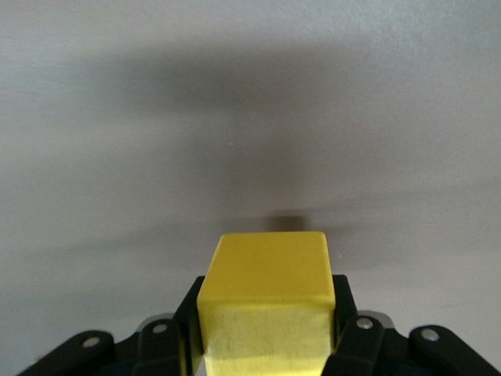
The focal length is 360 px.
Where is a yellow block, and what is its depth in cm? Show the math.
Pixel: (267, 296)
Opposite edges: (197, 306), (334, 306)
Span in pixels = 334 - 197 = 137 px
True span ≈ 4.7 cm
Depth = focal length * true span / span in pixels = 360 * 4.7 / 137 = 12.4 cm
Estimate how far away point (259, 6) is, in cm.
15.5
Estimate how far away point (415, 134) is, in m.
0.17
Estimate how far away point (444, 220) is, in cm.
18.5
